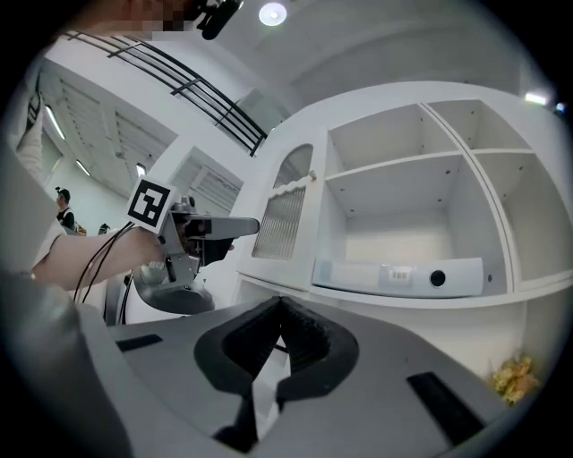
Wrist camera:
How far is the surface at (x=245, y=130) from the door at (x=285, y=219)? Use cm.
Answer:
249.4 cm
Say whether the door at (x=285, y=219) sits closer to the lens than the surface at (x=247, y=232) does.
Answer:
Nope
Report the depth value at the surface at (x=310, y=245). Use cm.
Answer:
31.6 cm
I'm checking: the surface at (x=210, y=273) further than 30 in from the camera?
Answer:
Yep
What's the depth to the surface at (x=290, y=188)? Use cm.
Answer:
46.5 cm
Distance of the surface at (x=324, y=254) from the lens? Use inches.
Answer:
13.5 in
